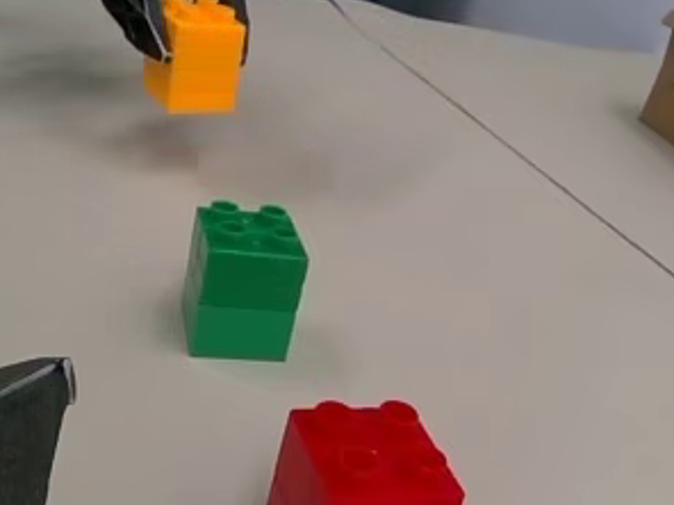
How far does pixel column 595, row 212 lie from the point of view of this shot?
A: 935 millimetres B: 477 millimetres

B: 477 millimetres

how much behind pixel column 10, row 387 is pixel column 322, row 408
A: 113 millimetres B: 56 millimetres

A: 113 millimetres

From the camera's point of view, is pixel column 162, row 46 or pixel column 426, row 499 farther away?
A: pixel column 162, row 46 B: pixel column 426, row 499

A: pixel column 162, row 46

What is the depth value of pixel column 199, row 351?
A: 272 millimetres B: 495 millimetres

A: 272 millimetres

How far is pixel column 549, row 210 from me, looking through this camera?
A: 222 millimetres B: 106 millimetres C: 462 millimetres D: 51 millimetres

C: 462 millimetres

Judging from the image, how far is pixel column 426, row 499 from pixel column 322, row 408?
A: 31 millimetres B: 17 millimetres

A: 31 millimetres

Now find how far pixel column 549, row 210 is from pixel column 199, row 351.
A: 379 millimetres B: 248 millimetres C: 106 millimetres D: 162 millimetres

B: 248 millimetres

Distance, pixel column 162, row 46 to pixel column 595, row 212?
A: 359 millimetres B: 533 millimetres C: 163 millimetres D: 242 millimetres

D: 242 millimetres

